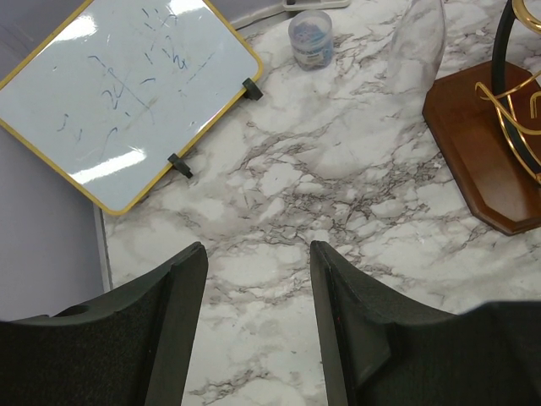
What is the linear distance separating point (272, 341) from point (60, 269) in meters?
0.286

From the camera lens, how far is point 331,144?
0.448 meters

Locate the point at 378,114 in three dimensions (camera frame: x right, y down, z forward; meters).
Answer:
(0.141, -0.125, 0.446)

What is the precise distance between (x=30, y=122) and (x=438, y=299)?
0.537m

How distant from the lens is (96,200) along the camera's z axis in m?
0.441

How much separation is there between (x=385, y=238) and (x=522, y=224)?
147 mm

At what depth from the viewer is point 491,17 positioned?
45.2cm

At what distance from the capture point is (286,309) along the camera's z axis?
0.402 meters

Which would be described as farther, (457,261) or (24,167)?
(24,167)

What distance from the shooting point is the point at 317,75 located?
0.480m

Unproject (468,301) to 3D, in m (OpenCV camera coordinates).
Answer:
(0.218, 0.105, 0.367)

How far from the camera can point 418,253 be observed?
1.281 ft

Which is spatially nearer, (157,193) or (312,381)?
(312,381)

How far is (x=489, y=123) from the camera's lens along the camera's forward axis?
39.7 cm

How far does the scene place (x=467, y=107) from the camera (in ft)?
1.340

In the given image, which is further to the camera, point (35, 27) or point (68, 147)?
point (35, 27)

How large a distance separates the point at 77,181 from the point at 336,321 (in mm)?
444
